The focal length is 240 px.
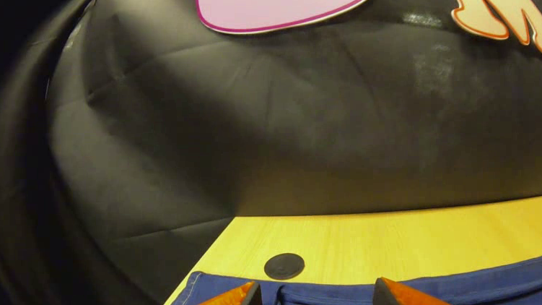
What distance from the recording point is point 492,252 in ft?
0.552

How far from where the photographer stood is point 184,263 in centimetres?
43.6

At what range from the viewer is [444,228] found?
253 millimetres

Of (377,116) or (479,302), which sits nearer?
(479,302)

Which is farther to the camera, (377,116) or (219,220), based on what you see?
(219,220)

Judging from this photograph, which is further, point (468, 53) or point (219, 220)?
point (219, 220)

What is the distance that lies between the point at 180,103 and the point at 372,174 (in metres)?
0.329

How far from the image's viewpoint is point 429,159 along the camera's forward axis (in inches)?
11.06

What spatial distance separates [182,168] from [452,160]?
1.463ft

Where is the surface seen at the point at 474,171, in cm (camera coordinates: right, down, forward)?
(31.9, 1.9, 26.2)

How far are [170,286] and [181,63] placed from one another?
0.549 metres

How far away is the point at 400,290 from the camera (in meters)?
0.098

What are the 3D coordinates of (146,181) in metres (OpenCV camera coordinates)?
(-0.250, 0.053, 0.409)

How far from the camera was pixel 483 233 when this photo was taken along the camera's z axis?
0.688ft

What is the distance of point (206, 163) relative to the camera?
1.256 ft

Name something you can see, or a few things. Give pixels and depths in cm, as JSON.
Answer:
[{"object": "small round black cap", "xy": [284, 265], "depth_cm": 26.8}, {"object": "light wooden table", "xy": [402, 243], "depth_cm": 25.5}]

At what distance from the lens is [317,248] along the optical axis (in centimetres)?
29.2

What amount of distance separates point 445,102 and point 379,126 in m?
0.107
